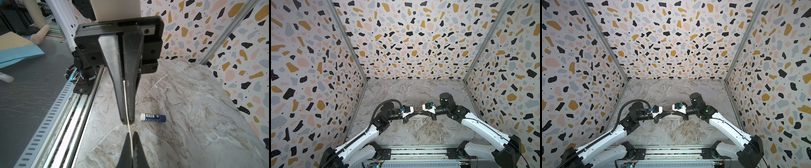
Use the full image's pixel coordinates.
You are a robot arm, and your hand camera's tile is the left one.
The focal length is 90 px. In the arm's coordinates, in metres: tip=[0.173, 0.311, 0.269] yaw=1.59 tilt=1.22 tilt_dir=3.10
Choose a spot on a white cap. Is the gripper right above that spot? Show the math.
White cap: at (143, 117)
Going straight down, the gripper lands at: (117, 163)
Offset right in the picture ≈ 0.083 m
Offset up in the picture ≈ 0.126 m
Picture right, in the arm's axes = (cos(yaw), sin(yaw)) = (cos(1.59), sin(1.59)) = (-0.019, 1.000)
Picture up, in the arm's axes = (-sin(yaw), cos(yaw)) = (-1.000, -0.019)
Move = offset right · picture right + offset up · picture up = 0.083 · (-0.019, 1.000) + 0.126 · (-1.000, -0.019) = (-0.128, 0.081) m
Target = tip + move = (0.173, 0.311) + (-0.128, 0.081) = (0.045, 0.392) m
Distance to move = √((-0.128)² + 0.081²) = 0.151 m
Lined up (within 0.02 m)? 0.151 ≥ 0.02, so no
